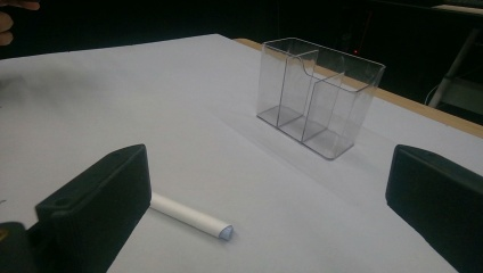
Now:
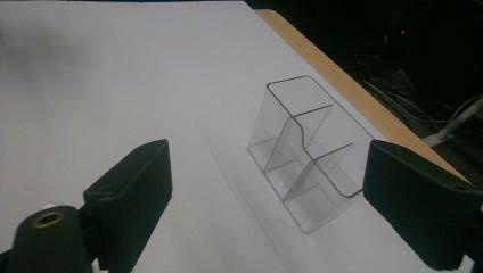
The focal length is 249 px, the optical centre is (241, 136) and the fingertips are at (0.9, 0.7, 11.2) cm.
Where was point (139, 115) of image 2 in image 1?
[154, 110]
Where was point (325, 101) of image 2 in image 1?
[312, 48]
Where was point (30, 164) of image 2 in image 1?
[66, 152]
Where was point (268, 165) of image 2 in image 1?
[278, 122]
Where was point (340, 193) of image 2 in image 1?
[348, 92]
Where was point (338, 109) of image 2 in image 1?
[325, 50]
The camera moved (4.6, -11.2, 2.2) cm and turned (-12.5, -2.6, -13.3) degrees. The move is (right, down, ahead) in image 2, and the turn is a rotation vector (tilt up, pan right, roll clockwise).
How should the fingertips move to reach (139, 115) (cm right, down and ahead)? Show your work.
In image 1: (154, 110)
Lens distortion: small
Without the rotation = (154, 110) rotated by (12.5, 2.6, 13.3) degrees = (177, 35)
Parallax in y = 35 - 115 = -80 px
Pixels from centre = 35 - 136 = -101 px
Depth = (focal length * move down - pixels from centre * move ahead) / parallax = (249 * (-11.2) - (-101) * 2.2) / (-80) = (-2788.8 - (-222.2)) / (-80) = -2566.6 / (-80) = 32.1 cm
Right of the camera = (x - centre x) * depth / focal length = (139 - 241) * 32.1 / 249 = -13.1 cm
Down from the camera = (y - centre y) * depth / focal length = (115 - 136) * 32.1 / 249 = -2.7 cm
Offset = (right, down, depth) - fingertips = (-13.1, -2.7, 32.1) - (0.9, 0.7, 11.2) = (-14.0, -3.4, 20.9) cm
Between the fingers? no
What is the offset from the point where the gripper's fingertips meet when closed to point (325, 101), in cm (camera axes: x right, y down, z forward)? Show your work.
In image 1: (312, 48)
Lens distortion: small
Without the rotation = (312, 48) rotated by (12.5, 2.6, 13.3) degrees = (360, 2)
Parallax in y = 2 - 101 = -99 px
Pixels from centre = 2 - 136 = -134 px
Depth = (focal length * move down - pixels from centre * move ahead) / parallax = (249 * (-11.2) - (-134) * 2.2) / (-99) = (-2788.8 - (-294.8)) / (-99) = -2494 / (-99) = 25.2 cm
Right of the camera = (x - centre x) * depth / focal length = (325 - 241) * 25.2 / 249 = 8.5 cm
Down from the camera = (y - centre y) * depth / focal length = (101 - 136) * 25.2 / 249 = -3.5 cm
Offset = (right, down, depth) - fingertips = (8.5, -3.5, 25.2) - (0.9, 0.7, 11.2) = (7.6, -4.2, 14.0) cm
Between the fingers? no
